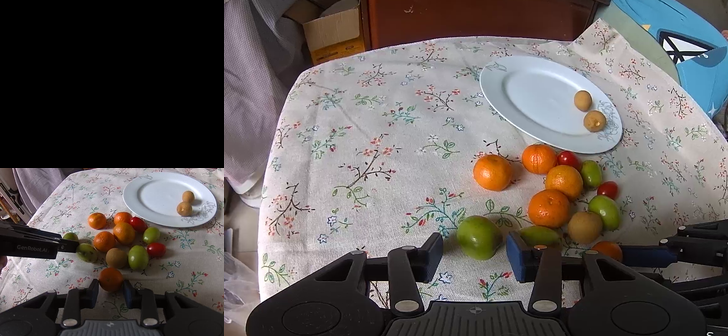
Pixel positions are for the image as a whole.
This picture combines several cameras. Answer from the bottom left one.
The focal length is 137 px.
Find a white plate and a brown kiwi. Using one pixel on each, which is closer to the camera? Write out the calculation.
White plate: at (152, 200), depth ≈ 25.8 cm
Brown kiwi: at (116, 258), depth ≈ 17.8 cm
Compare the depths: 17.8 < 25.8
Closer: brown kiwi
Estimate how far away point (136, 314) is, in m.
0.146
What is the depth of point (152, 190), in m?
0.279
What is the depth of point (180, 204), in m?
0.203
